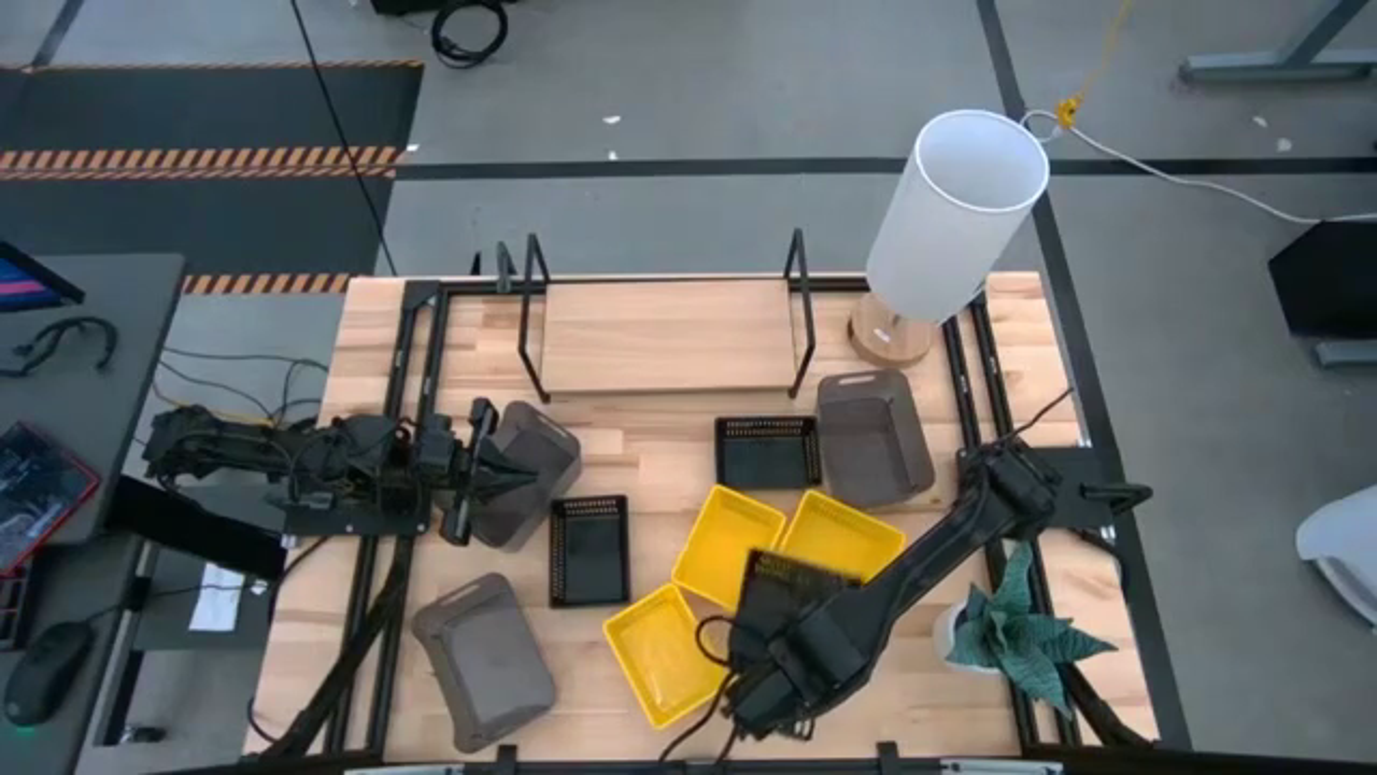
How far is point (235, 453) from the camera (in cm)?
84.5
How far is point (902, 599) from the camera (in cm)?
59.8
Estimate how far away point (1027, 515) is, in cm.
63.2
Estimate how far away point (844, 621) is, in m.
0.59
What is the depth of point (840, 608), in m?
0.59
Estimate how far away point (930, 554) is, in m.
0.61
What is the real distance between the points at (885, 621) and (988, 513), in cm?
13.5
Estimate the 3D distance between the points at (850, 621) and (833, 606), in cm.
1.9
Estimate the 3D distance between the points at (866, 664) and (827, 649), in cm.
3.3
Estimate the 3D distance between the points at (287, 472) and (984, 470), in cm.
84.8
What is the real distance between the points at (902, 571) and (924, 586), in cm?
2.1
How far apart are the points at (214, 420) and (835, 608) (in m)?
0.78
